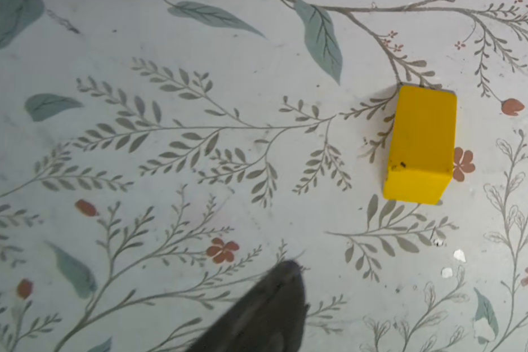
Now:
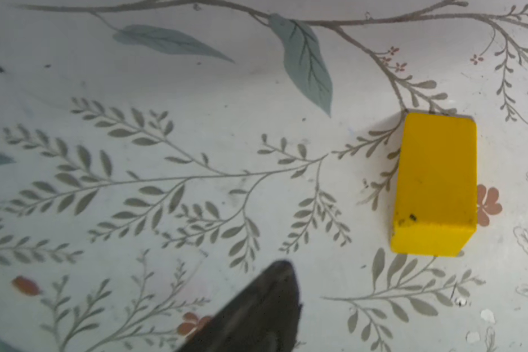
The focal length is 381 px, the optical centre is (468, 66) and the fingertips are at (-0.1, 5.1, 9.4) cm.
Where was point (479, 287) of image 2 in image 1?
[454, 231]
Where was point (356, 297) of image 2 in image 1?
[353, 233]
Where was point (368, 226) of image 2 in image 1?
[365, 176]
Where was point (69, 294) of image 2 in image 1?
[120, 217]
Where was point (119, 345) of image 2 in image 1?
[158, 261]
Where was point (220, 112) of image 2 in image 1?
[251, 76]
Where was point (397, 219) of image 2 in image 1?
[389, 170]
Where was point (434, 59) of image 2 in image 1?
[425, 43]
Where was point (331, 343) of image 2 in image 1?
[331, 271]
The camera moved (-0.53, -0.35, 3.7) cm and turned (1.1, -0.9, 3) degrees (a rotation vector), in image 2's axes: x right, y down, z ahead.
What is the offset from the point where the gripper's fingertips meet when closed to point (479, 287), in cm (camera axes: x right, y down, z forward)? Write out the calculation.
Match in image 1: (454, 231)
Lens distortion: small
Without the rotation = (454, 231) rotated by (-1.1, 0.9, -3) degrees = (469, 240)
Parallax in y = 240 - 287 = -47 px
Pixels from centre = 240 - 66 = 174 px
Depth = (focal length * move down - pixels from centre * move ahead) / parallax = (381 * (-0.35) - 174 * 3.7) / (-47) = (-133.35 - 643.8) / (-47) = -777.15 / (-47) = 16.5 cm
Right of the camera: about 0.5 cm
Down from the camera: about 9.0 cm
From the fingertips = (right, down, depth) - fingertips = (0.5, 9.0, 16.5) - (-0.1, 5.1, 9.4) = (0.6, 3.9, 7.1) cm
Is that point where the fingertips would close? no
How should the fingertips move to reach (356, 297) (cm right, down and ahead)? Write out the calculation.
Match in image 1: (353, 233)
Lens distortion: small
Without the rotation = (353, 233) rotated by (-1.1, 0.9, -3) degrees = (368, 247)
Parallax in y = 247 - 297 = -50 px
Pixels from centre = 247 - 66 = 181 px
Depth = (focal length * move down - pixels from centre * move ahead) / parallax = (381 * (-0.35) - 181 * 3.7) / (-50) = (-133.35 - 669.7) / (-50) = -803.05 / (-50) = 16.1 cm
Right of the camera: about -4.7 cm
Down from the camera: about 9.1 cm
From the fingertips = (right, down, depth) - fingertips = (-4.7, 9.1, 16.1) - (-0.1, 5.1, 9.4) = (-4.6, 4.0, 6.7) cm
Is that point where the fingertips would close? no
